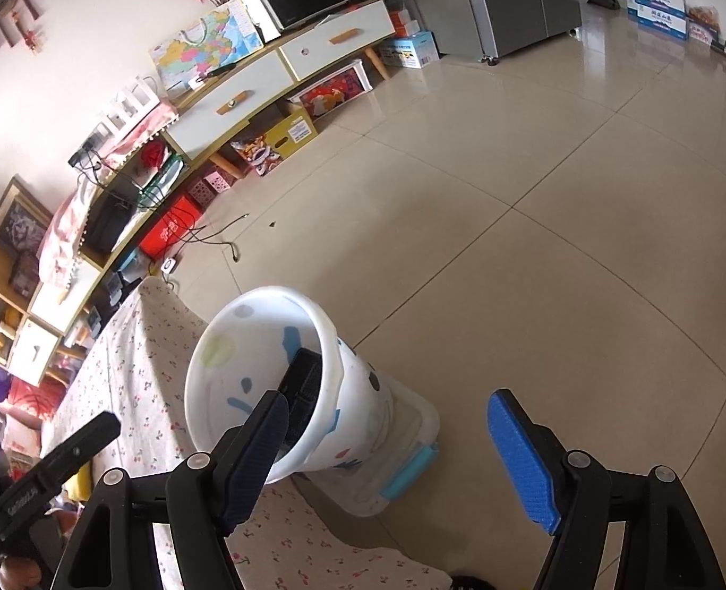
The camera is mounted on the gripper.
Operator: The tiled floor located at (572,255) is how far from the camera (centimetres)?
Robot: 52.3
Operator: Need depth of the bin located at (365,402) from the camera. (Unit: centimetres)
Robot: 30.5
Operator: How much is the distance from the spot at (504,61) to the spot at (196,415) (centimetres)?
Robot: 150.7
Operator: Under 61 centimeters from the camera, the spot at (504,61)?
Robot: nope
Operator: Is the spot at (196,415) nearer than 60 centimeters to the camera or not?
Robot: yep
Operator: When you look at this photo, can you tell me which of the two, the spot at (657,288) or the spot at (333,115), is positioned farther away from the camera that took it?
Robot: spot at (333,115)
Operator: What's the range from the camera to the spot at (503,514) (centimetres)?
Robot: 36.6
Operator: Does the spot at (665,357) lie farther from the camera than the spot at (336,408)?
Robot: yep
